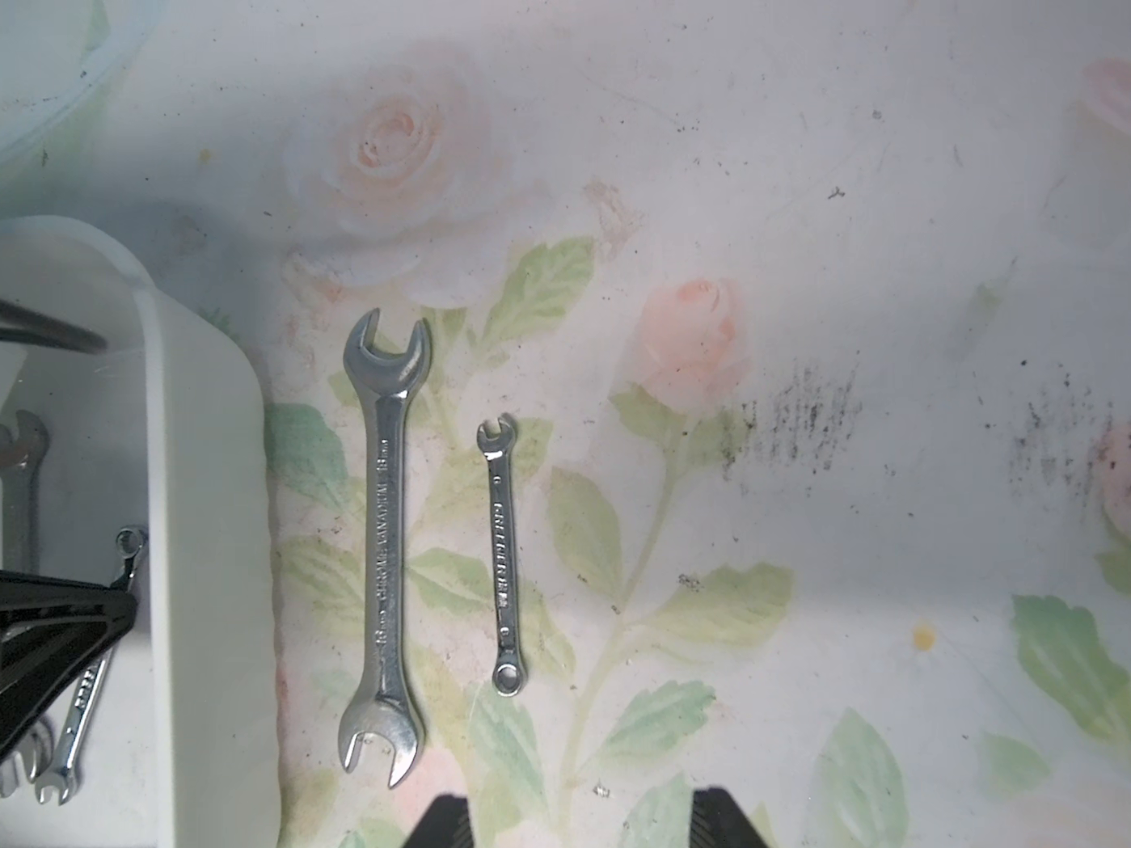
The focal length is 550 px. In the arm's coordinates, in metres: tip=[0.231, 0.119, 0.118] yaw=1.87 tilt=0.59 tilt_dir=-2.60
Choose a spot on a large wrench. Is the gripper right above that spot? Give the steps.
Large wrench: pixel (383, 712)
Spot straight below the gripper: (611, 677)
Gap right in the image ≈ -0.087 m
Gap up in the image ≈ -0.014 m
Image right, in the arm's axes = (cos(yaw), sin(yaw)) = (cos(1.87), sin(1.87)) = (-0.295, 0.956)
Image up, in the arm's axes = (-sin(yaw), cos(yaw)) = (-0.956, -0.295)
Move = gap right · image right + gap up · image up = -0.087 · (-0.295, 0.956) + (-0.014) · (-0.956, -0.295) = (0.039, -0.079) m
New position = tip + move = (0.231, 0.119) + (0.039, -0.079) = (0.270, 0.040) m
Distance to move = √(0.039² + (-0.079)²) = 0.088 m
Lined up (within 0.02 m)? 0.088 ≥ 0.02, so no
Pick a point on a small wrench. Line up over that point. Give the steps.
Small wrench: pixel (496, 446)
Spot straight below the gripper: (611, 677)
Gap right in the image ≈ -0.046 m
Gap up in the image ≈ 0.082 m
Image right, in the arm's axes = (cos(yaw), sin(yaw)) = (cos(1.87), sin(1.87)) = (-0.295, 0.956)
Image up, in the arm's axes = (-sin(yaw), cos(yaw)) = (-0.956, -0.295)
Move = gap right · image right + gap up · image up = -0.046 · (-0.295, 0.956) + 0.082 · (-0.956, -0.295) = (-0.065, -0.068) m
New position = tip + move = (0.231, 0.119) + (-0.065, -0.068) = (0.166, 0.051) m
Distance to move = √((-0.065)² + (-0.068)²) = 0.094 m
Lined up before moving (within 0.02 m)? 0.094 ≥ 0.02, so no
